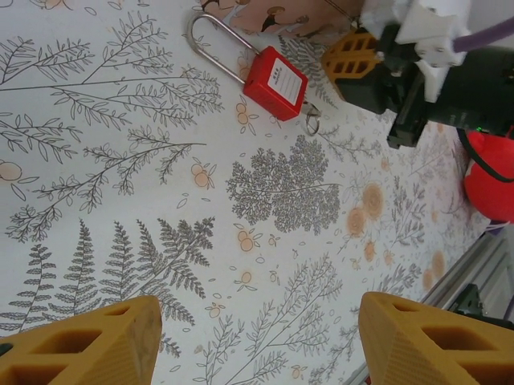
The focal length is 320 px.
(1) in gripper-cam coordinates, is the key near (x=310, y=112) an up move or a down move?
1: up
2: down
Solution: 1
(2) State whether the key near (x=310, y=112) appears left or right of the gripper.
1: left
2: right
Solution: 2
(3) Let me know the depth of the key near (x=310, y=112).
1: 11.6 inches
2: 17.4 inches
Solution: 1
